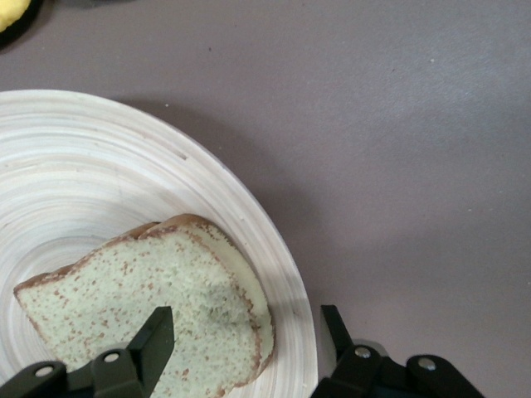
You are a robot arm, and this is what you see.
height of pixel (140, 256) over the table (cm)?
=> Measured up from the table, pixel (140, 256) is at 4.4 cm.
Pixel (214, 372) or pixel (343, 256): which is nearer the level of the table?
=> Of pixel (214, 372) and pixel (343, 256), pixel (343, 256) is lower.
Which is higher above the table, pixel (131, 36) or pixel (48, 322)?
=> Of pixel (131, 36) and pixel (48, 322), pixel (48, 322) is higher.
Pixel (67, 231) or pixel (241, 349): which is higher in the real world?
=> The one that's higher is pixel (241, 349).
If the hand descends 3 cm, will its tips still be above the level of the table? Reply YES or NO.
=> YES
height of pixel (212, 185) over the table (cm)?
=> Relative to the table, the height of pixel (212, 185) is 4.2 cm.
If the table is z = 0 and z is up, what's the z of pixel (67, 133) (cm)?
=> Measured up from the table, pixel (67, 133) is at 3.9 cm.
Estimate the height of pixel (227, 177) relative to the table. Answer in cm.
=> Relative to the table, the height of pixel (227, 177) is 4.6 cm.
